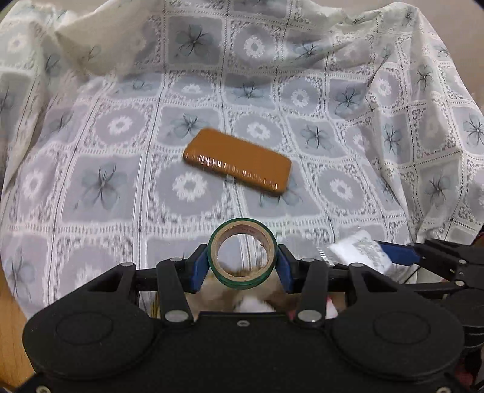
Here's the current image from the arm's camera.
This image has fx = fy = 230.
Query: Please tell me how long the orange case is.
Result: approximately 0.148m
Query: What distance is the green tape roll from the camera at?
Result: approximately 0.149m
Query: What distance separates the orange case from the camera?
Result: approximately 0.312m
